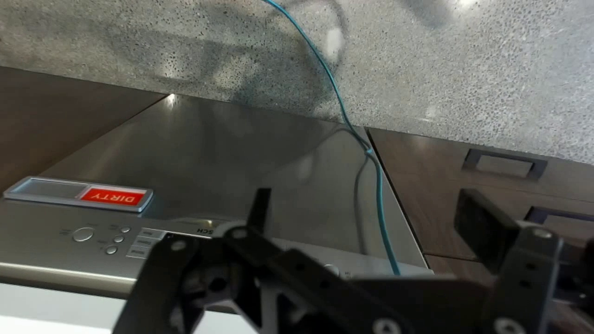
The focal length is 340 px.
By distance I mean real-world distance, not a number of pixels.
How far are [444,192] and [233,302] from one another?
2.228 feet

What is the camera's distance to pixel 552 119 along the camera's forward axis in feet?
3.57

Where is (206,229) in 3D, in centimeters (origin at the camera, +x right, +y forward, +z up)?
(-11.9, 43.9, -7.9)

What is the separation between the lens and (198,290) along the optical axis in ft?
0.37

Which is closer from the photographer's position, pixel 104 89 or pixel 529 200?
pixel 529 200

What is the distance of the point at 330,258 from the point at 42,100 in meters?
0.82

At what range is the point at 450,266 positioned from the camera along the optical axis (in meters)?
0.50

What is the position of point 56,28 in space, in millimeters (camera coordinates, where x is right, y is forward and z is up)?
(-727, 1024, 421)

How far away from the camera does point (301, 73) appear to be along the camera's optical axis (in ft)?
3.43

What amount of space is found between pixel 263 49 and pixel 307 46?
0.13 meters

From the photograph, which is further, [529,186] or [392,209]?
[529,186]

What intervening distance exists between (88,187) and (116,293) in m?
0.20

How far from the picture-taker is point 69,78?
3.397 ft

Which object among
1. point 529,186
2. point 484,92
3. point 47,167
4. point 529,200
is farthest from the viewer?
point 484,92

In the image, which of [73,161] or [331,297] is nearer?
[331,297]

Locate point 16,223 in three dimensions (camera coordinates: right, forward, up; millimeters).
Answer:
(-331, 401, -64)

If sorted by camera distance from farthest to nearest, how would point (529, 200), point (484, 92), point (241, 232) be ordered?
1. point (484, 92)
2. point (529, 200)
3. point (241, 232)

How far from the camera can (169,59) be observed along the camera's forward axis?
1.05m

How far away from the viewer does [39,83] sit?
0.94 meters

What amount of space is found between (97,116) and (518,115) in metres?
1.20

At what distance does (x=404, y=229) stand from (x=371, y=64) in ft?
2.06

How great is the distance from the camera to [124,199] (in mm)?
482

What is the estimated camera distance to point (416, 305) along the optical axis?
8.6 cm
